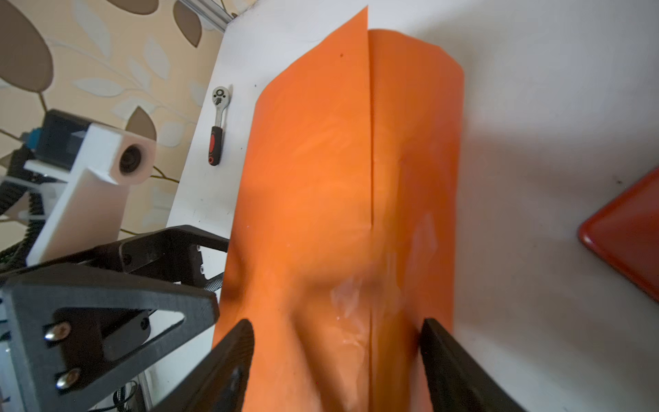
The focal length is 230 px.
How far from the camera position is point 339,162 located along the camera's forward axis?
0.10 meters

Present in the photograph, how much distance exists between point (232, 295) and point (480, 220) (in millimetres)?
159

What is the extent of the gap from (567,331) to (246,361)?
14.1 centimetres

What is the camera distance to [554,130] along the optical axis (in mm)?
122

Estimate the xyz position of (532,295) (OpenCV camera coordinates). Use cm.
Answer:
(9.7, 4.4, 11.5)

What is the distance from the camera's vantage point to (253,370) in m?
0.12

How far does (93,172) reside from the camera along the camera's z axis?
14.8 centimetres

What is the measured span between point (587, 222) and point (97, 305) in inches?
9.35

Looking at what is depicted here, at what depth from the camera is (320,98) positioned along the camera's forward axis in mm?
117

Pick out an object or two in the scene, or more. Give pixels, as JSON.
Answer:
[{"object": "tape dispenser", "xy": [624, 242]}]

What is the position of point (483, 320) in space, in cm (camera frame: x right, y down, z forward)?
(7.9, 6.1, 12.5)

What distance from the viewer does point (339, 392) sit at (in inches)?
3.33

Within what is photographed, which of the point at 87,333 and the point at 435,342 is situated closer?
the point at 435,342

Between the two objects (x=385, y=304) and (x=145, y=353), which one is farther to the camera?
(x=145, y=353)

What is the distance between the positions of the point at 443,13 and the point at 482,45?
0.05 metres

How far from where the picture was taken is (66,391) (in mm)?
113

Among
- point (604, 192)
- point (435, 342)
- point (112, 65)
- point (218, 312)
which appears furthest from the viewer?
point (112, 65)

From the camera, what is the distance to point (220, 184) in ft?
1.26
